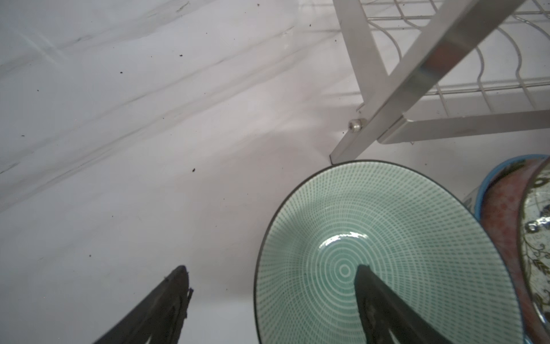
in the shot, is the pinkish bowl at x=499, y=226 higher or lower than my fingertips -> higher
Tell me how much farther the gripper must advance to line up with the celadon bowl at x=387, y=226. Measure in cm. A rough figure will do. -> 4 centimetres
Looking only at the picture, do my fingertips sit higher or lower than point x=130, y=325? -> higher
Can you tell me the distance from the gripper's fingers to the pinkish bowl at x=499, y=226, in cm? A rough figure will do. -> 13 centimetres
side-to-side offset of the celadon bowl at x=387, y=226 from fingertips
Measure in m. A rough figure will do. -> right by 0.08 metres
